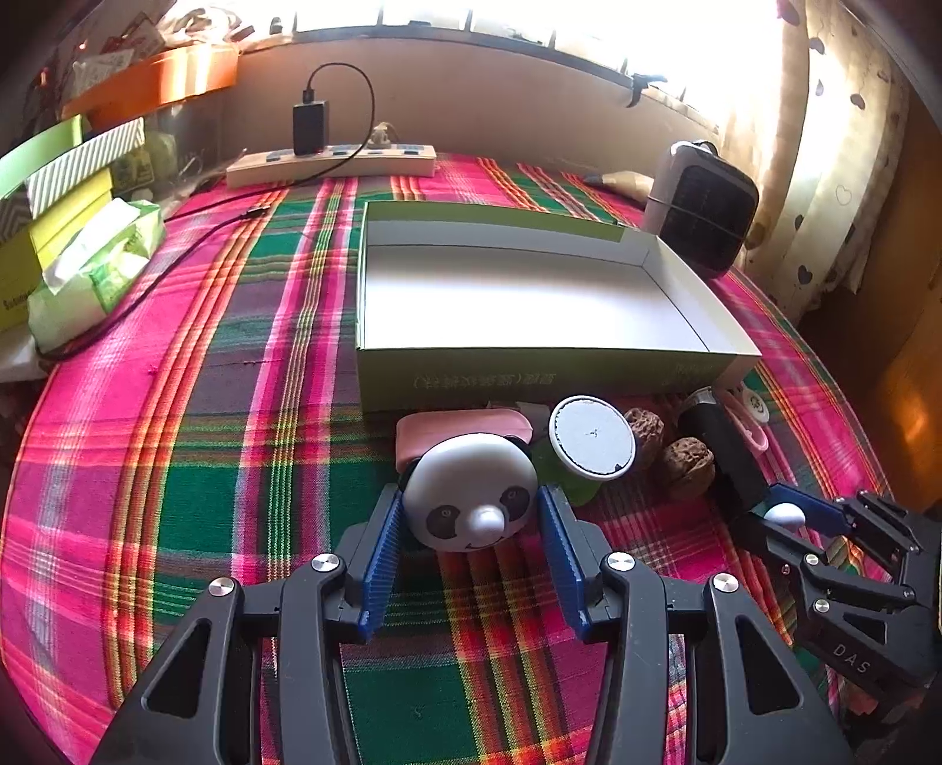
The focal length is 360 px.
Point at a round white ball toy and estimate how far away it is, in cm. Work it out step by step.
Pixel: (469, 495)
Edge pixels: (403, 509), (536, 475)
Span in pixels = √((536 − 403)² + (509 − 475)²) = 137 px
Real span ≈ 4.3 cm
Distance from the camera = focal length × real span / span in pixels = 360 × 4.3 / 137 = 11.3 cm
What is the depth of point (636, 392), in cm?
18.0
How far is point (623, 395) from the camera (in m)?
0.179
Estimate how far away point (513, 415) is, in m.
0.129
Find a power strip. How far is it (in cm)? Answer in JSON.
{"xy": [404, 158], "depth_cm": 33.3}
